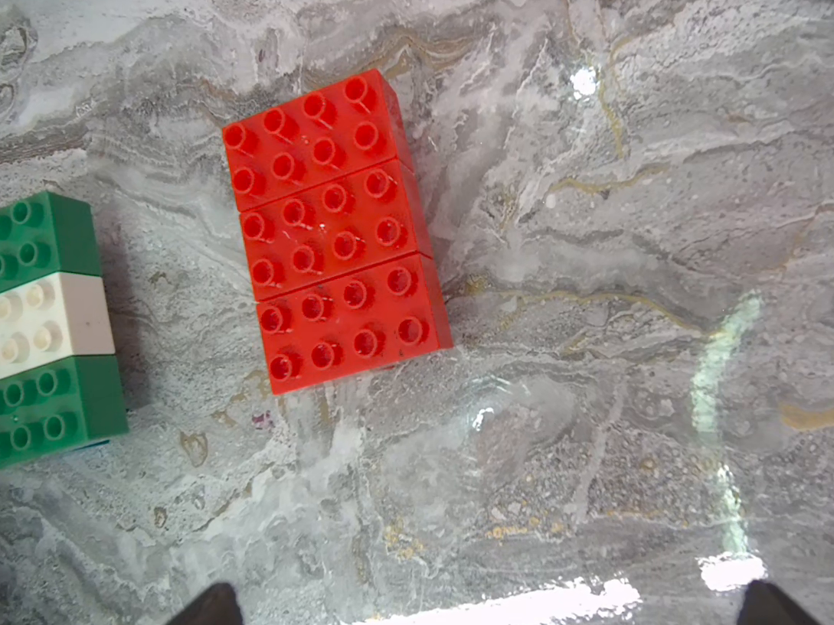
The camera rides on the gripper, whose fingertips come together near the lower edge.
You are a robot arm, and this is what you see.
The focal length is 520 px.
Which direction, left or right, aligns the end effector with the green-and-white slab seen at (x=24, y=333)?
1. right 2. left
2
is it lined up with the red slab seen at (x=333, y=232) within 0.03 metres or not
1. Yes 2. No
2
What's the along-axis gap between the gripper tips and the green-and-white slab seen at (x=24, y=333)?
1. 0.07 metres 2. 0.12 metres 3. 0.19 metres
2
How far is the red slab seen at (x=333, y=232) from where the picture was taken?
1. 1.72 metres 2. 0.39 metres 3. 0.18 metres 4. 0.82 metres
3
